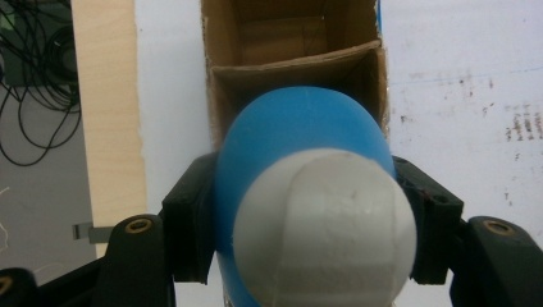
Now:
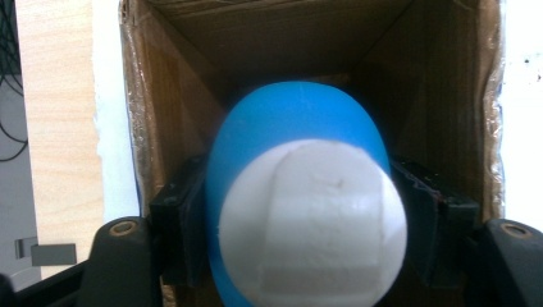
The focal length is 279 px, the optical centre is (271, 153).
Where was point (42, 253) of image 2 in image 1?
[97, 234]
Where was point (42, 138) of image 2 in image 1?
[96, 145]
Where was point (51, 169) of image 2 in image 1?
[103, 168]
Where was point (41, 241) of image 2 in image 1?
[96, 224]
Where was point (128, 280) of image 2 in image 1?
on the gripper
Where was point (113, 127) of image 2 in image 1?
[153, 135]
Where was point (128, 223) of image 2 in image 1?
on the gripper
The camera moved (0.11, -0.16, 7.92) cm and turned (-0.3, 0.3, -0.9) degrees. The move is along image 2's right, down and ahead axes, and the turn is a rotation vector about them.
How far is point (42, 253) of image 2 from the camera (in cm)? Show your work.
Same point in image 1: (97, 234)
Lens distortion: small
Without the rotation = (97, 234) rotated by (0.3, -0.3, 0.9) degrees = (94, 230)
Parallax in x = 94 − 42 = 52 px
Pixels from centre = 94 − 271 = -177 px
Depth = (focal length × move right − pixels from centre × move ahead) ÷ parallax = (279 × 0.11 − (-177) × 7.92) ÷ 52 = (30.69 − (-1401.84)) ÷ 52 = 1432.53 ÷ 52 = 27.5 cm
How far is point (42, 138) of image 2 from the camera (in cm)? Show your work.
Same point in image 1: (96, 145)
Lens distortion: small
Without the rotation = (96, 145) rotated by (0.3, -0.3, 0.9) degrees = (94, 141)
Parallax in x = 94 − 42 = 52 px
Pixels from centre = 94 − 271 = -177 px
Depth = (focal length × move right − pixels from centre × move ahead) ÷ parallax = (279 × 0.11 − (-177) × 7.92) ÷ 52 = (30.69 − (-1401.84)) ÷ 52 = 1432.53 ÷ 52 = 27.5 cm
